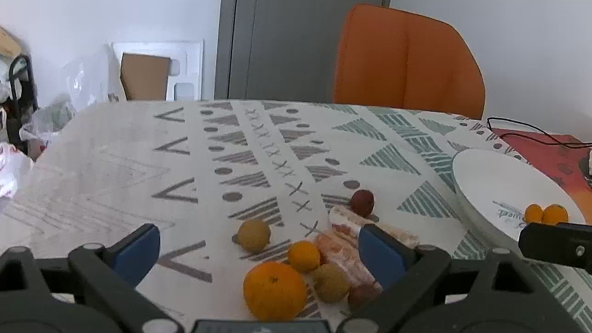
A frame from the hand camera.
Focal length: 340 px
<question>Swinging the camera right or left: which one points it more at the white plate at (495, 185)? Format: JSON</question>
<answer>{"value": "right"}</answer>
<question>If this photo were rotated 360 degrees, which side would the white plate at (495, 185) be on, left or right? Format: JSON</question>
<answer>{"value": "right"}</answer>
